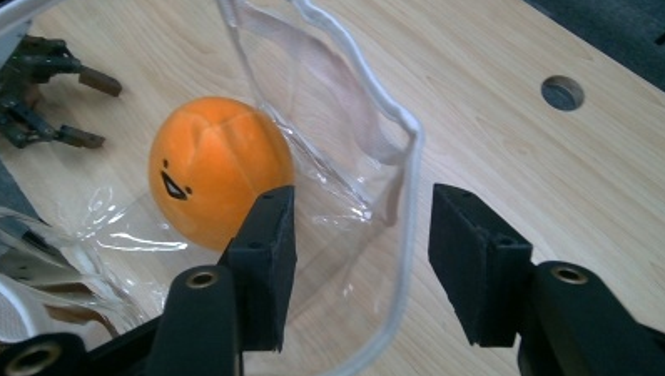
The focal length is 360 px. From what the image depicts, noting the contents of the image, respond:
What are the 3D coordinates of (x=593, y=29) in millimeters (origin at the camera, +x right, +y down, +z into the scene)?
(936, -569, 1285)

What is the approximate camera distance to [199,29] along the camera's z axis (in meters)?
0.456

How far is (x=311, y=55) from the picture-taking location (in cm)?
25.1

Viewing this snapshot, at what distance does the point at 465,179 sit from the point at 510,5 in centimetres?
25.8

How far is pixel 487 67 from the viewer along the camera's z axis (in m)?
0.429

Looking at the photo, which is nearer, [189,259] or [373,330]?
[373,330]

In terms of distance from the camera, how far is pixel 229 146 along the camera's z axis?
245mm

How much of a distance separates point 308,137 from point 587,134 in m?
0.307

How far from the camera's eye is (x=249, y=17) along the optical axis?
0.252 m

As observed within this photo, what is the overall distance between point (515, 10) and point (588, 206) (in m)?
0.264

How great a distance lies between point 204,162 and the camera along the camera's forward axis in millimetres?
243

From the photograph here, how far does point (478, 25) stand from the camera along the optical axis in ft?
1.482

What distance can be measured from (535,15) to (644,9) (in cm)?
129.9

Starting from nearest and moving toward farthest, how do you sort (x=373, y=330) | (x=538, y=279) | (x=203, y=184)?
(x=538, y=279) < (x=203, y=184) < (x=373, y=330)

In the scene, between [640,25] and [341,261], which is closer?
[341,261]

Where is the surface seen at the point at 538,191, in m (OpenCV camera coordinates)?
(0.213, 0.003, 0.373)

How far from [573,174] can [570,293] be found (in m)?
0.382

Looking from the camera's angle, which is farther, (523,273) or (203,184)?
(203,184)

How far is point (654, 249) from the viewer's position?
1.148ft

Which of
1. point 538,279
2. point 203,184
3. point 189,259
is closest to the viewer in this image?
point 538,279

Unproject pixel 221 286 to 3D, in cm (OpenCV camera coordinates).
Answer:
(-2.0, 1.8, 6.6)

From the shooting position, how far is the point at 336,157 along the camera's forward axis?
1.279 ft

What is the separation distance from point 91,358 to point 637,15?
1809 mm
